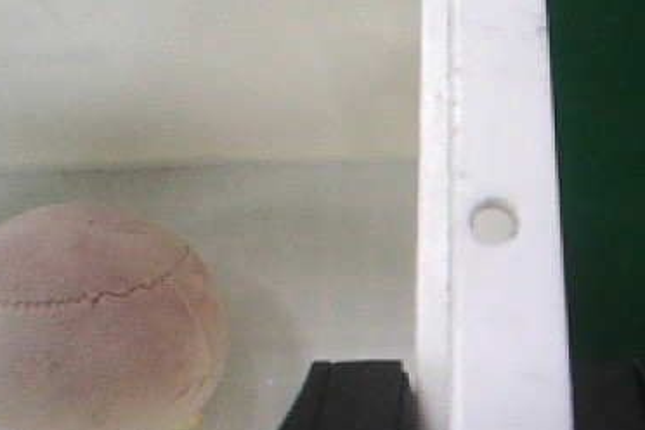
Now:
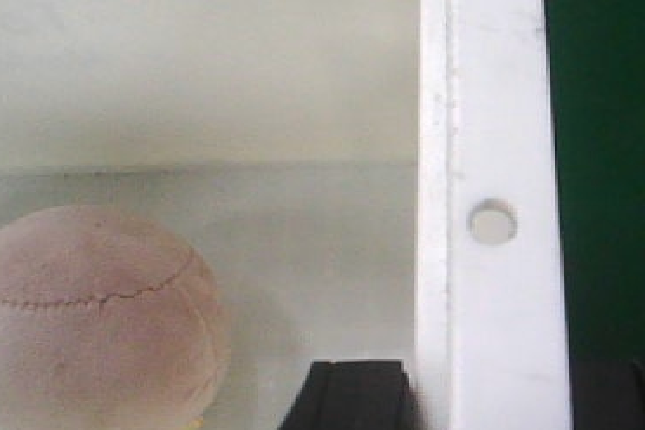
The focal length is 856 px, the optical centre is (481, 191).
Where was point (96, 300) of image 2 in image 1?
[88, 299]
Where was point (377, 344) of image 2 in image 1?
[376, 340]
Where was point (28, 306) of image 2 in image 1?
[25, 303]
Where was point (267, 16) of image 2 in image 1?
[262, 11]
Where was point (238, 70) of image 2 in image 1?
[233, 66]
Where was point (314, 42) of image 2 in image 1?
[309, 37]
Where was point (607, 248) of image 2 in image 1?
[603, 243]
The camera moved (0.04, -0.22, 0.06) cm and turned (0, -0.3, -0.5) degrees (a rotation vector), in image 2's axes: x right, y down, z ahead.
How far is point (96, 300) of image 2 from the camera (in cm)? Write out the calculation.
In image 1: (88, 299)
Lens distortion: small
Corrected for the turn = (88, 299) rotated by (0, 0.3, 0.5) degrees = (92, 295)
Disparity in y = 295 − 300 = -5 px, too small to triangulate
Depth by eye ≈ 26.7 cm
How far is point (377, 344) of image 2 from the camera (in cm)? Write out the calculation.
In image 1: (376, 340)
Lens distortion: small
Corrected for the turn = (376, 340) rotated by (0, 0.3, 0.5) degrees = (379, 339)
Disparity in y = 339 − 344 = -5 px, too small to triangulate
Depth by eye ≈ 35.3 cm
